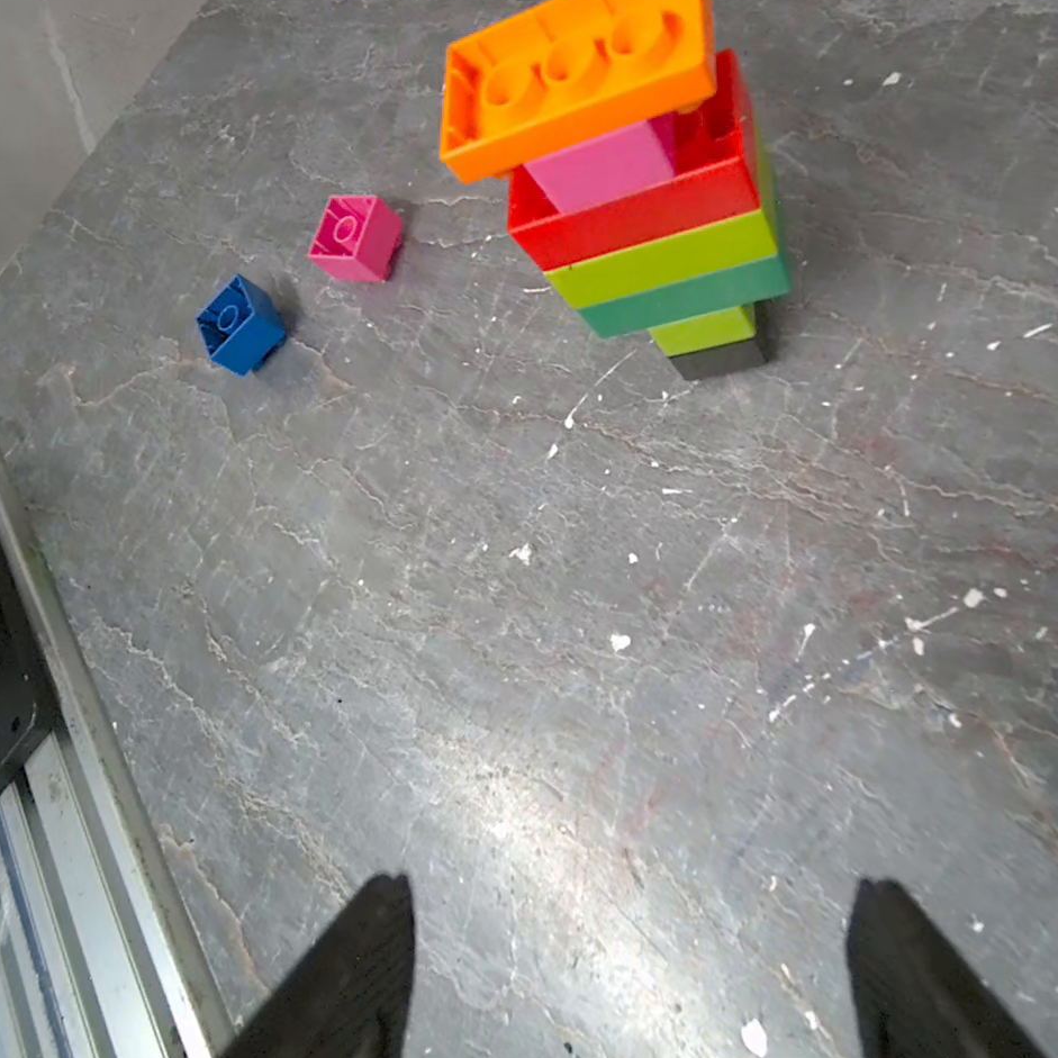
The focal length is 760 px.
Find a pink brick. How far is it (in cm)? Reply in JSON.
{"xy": [586, 175], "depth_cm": 18.2}
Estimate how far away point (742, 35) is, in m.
0.321
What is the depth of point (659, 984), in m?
0.227
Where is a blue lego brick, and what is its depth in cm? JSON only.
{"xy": [242, 325], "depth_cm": 36.3}
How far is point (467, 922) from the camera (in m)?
0.256
